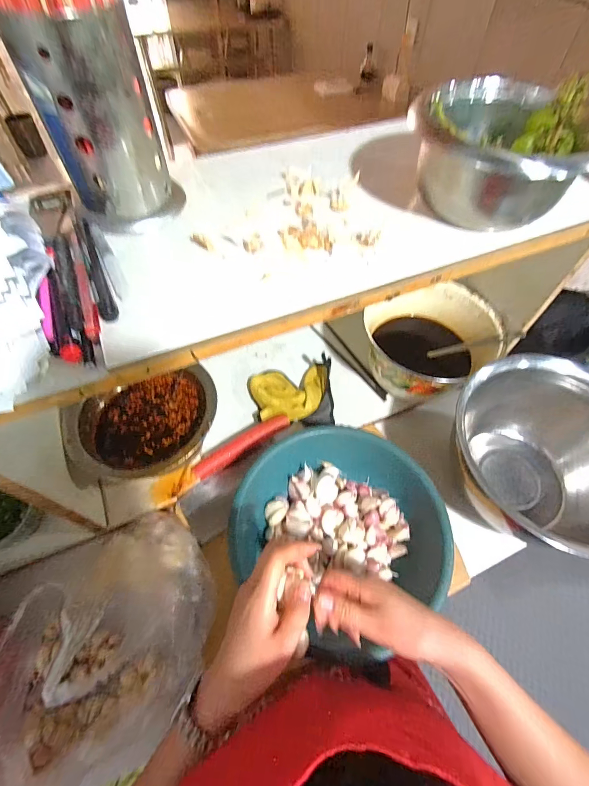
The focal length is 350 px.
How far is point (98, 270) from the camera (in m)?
0.334
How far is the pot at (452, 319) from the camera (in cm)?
66.2
